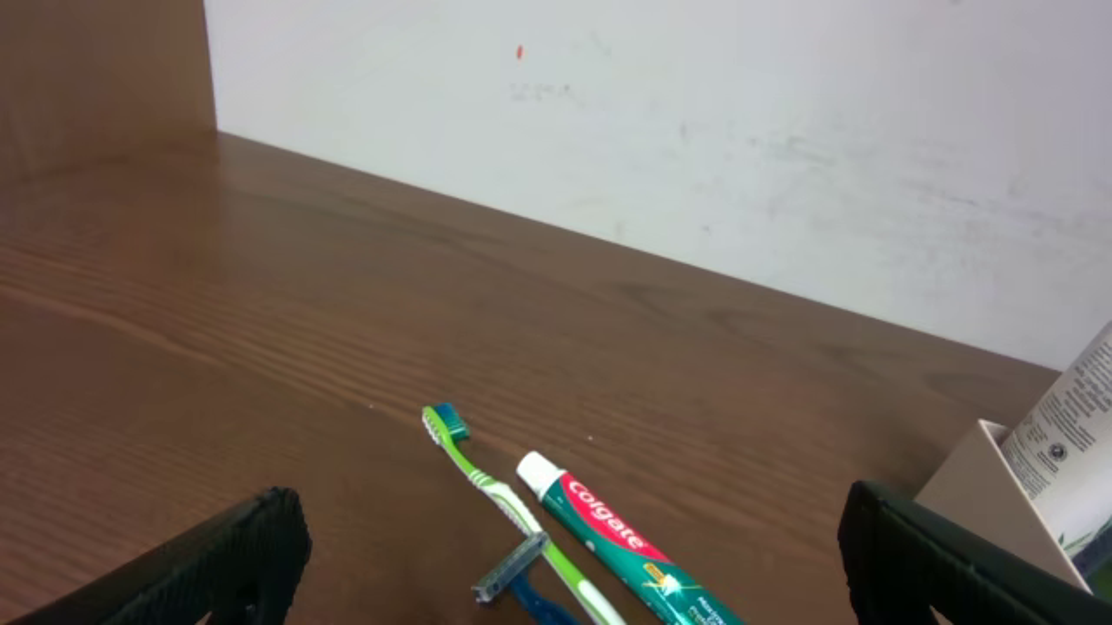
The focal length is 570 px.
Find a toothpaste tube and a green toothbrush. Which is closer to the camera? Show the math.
Toothpaste tube: at (647, 570), depth ≈ 26.5 cm
Green toothbrush: at (442, 419), depth ≈ 33.0 cm
Depths: 26.5 < 33.0
Closer: toothpaste tube
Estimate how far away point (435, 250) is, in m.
0.529
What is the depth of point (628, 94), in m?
0.550
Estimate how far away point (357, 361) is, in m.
0.376
